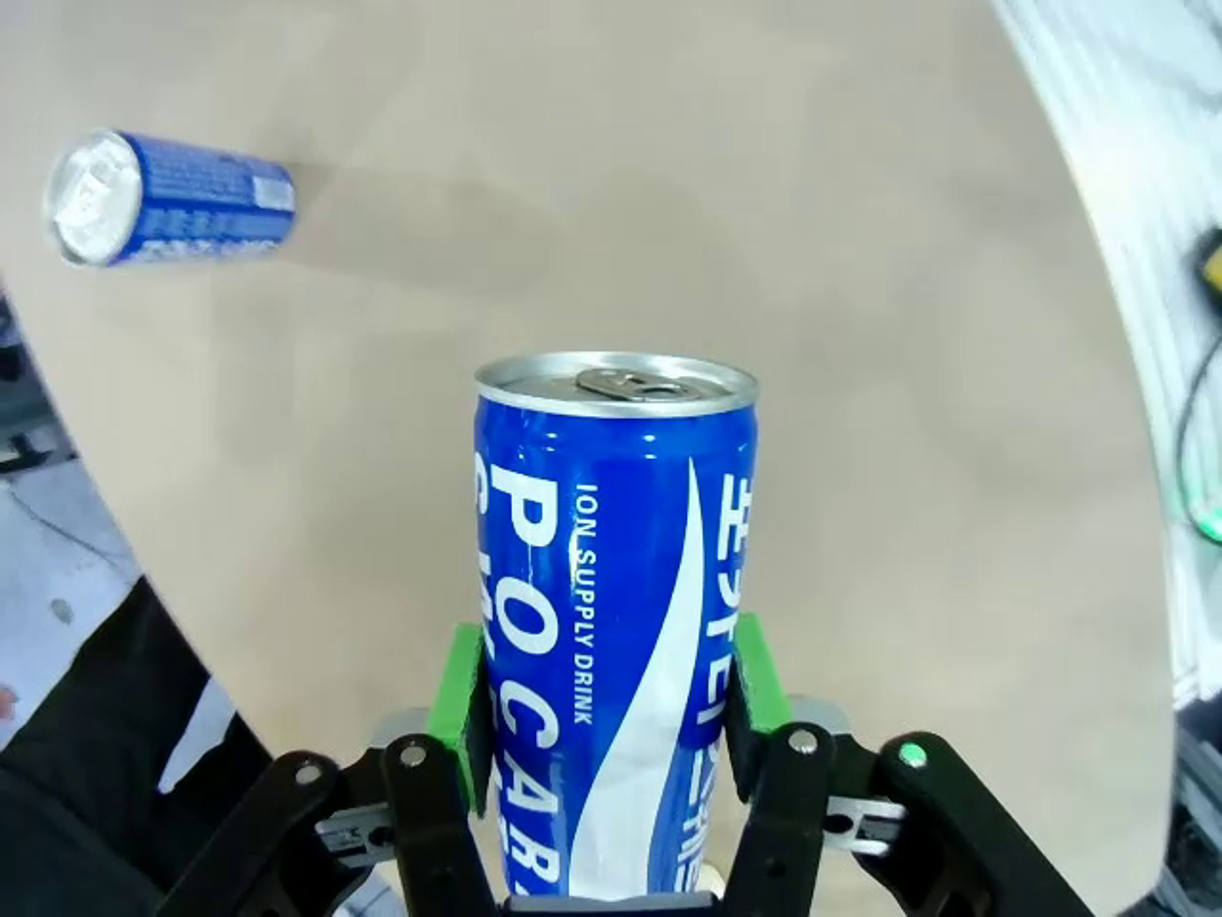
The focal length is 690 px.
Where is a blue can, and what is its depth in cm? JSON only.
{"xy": [613, 457], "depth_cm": 10.2}
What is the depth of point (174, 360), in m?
0.336
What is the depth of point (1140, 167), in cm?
39.9
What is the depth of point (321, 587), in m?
0.370
